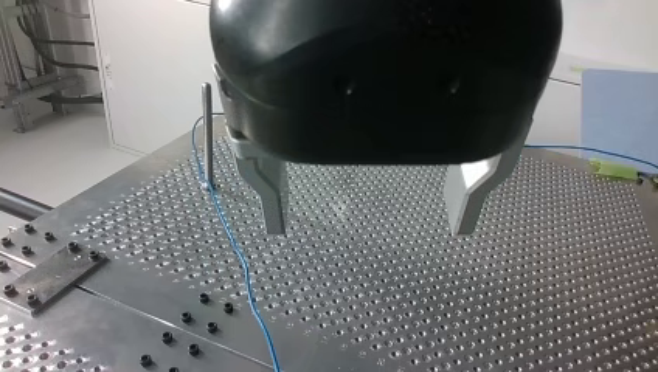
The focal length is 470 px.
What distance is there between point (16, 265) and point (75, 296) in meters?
0.087

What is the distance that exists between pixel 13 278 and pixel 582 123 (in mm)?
1125

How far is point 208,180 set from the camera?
0.681 m

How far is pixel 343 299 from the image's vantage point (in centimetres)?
53.2

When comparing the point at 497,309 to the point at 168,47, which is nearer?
the point at 497,309

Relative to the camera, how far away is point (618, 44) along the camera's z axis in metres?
1.342

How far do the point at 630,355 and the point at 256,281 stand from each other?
0.420 metres

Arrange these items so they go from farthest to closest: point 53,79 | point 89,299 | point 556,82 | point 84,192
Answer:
point 53,79 > point 556,82 > point 84,192 > point 89,299

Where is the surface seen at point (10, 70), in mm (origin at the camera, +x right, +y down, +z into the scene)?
(-1362, -548, 1978)

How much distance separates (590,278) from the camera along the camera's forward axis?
2.047 feet

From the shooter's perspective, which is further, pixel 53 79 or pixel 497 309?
pixel 53 79

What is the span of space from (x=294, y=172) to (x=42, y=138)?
1808 millimetres

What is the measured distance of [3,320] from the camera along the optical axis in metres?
0.449

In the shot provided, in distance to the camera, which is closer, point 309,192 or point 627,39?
point 309,192

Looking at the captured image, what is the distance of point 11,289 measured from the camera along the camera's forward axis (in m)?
0.475

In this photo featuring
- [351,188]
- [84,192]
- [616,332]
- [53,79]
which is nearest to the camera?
[616,332]

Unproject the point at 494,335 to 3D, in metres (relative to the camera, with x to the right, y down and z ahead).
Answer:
(0.174, 0.147, 0.515)

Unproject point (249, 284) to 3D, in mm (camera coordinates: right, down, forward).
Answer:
(-96, 94, 531)

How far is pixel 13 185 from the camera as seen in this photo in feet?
5.856

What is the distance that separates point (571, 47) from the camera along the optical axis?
140.0 centimetres

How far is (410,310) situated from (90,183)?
1681 mm

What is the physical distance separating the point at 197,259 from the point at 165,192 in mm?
155

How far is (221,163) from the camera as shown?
2.474 feet
